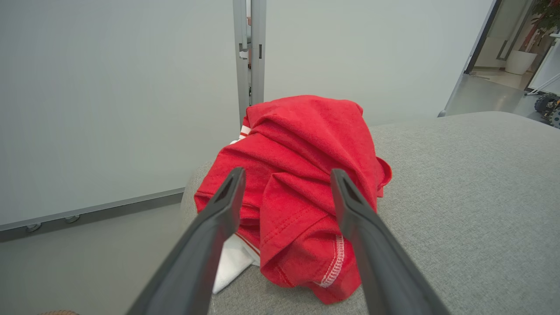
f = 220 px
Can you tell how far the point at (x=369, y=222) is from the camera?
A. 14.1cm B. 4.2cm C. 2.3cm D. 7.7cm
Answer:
D
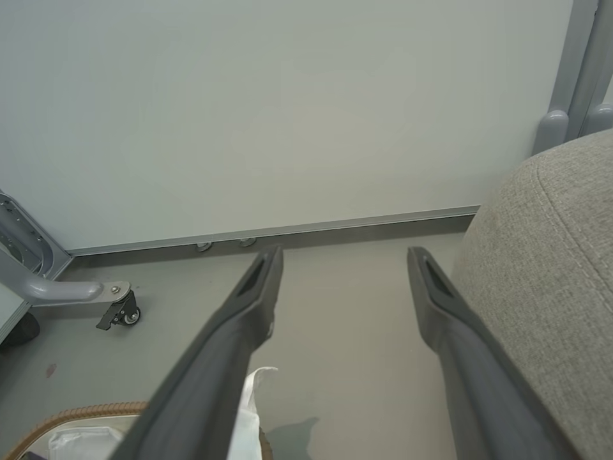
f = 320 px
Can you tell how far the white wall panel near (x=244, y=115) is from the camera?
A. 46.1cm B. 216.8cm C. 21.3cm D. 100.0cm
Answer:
A
